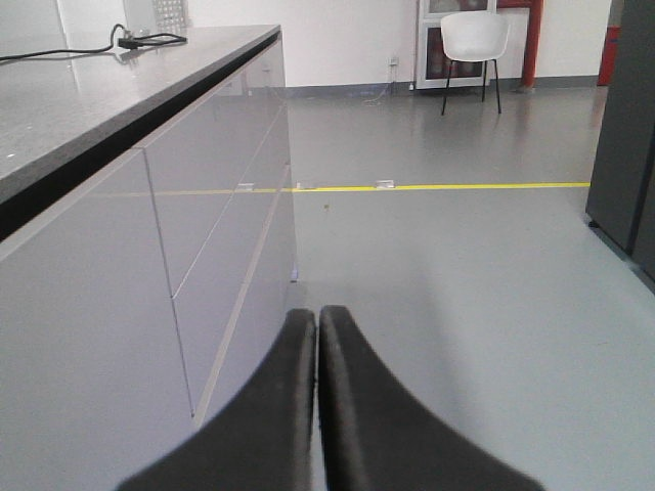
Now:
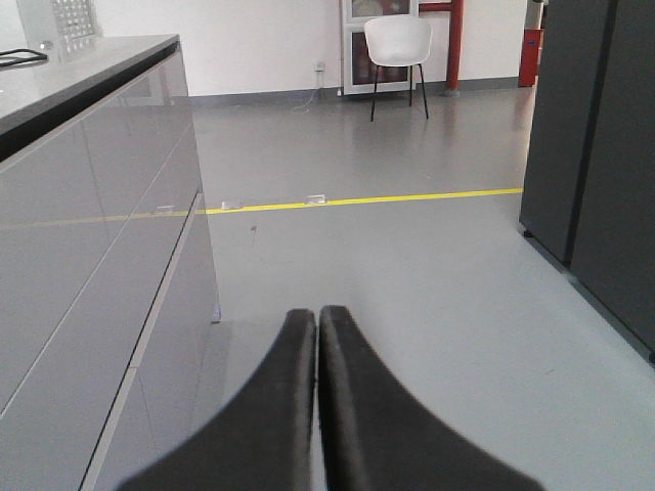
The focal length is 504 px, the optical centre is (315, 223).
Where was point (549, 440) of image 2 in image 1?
[595, 399]
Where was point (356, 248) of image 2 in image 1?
[422, 228]
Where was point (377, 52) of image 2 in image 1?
[452, 47]
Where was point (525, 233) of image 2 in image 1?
[591, 223]
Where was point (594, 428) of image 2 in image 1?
[639, 392]
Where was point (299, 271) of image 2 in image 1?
[368, 245]
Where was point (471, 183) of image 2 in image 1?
[540, 176]
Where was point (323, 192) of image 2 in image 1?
[392, 178]
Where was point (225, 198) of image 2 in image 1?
[301, 180]
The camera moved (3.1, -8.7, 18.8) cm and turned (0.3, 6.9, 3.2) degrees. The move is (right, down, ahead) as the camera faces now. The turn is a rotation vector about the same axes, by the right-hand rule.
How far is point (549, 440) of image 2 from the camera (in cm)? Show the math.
Match in image 1: (595, 399)
Lens distortion: small
Without the rotation = (595, 399) rotated by (-0.3, -6.9, -3.2) degrees = (529, 378)
Parallax in y = 378 − 440 = -62 px
Pixels from centre = 378 − 223 = 155 px
Depth = (focal length × move down − pixels from centre × move ahead) / parallax = (504 × (-8.7) − 155 × 18.8) / (-62) = (-4384.8 − 2914) / (-62) = -7298.8 / (-62) = 117.7 cm
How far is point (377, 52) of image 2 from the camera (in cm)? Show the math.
Match in image 1: (452, 47)
Lens distortion: small
Without the rotation = (452, 47) rotated by (-0.3, -6.9, -3.2) degrees = (379, 49)
Parallax in y = 49 − 52 = -3 px, too small to triangulate
Depth ≈ 400.3 cm
